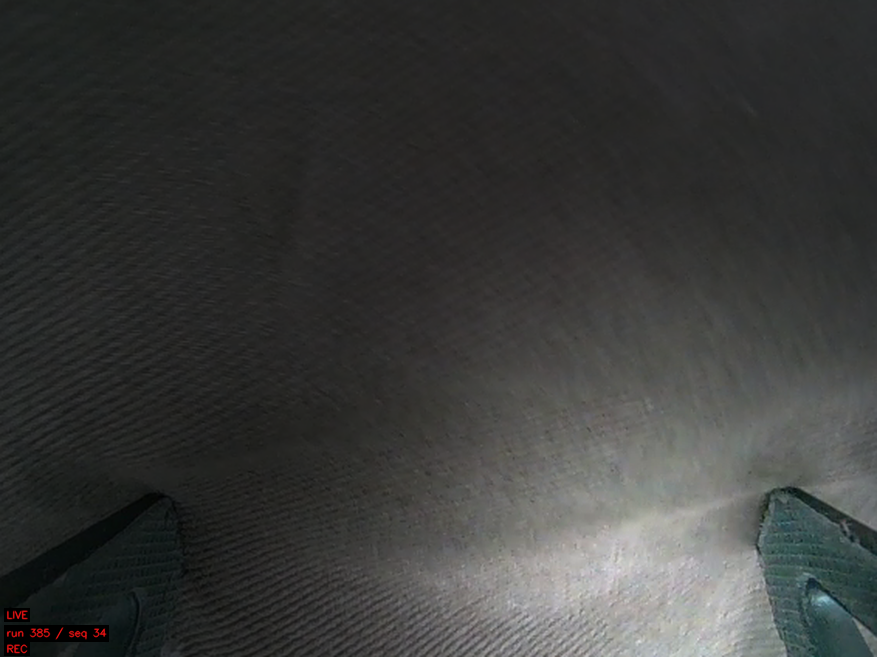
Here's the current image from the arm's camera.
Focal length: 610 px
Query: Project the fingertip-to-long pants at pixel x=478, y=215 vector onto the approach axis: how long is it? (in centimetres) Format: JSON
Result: {"result_cm": 1.3}
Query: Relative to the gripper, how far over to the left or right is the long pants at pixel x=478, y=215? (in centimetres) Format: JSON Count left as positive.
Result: {"left_cm": -0.1}
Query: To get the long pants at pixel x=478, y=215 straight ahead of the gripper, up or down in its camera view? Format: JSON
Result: {"result": "up"}
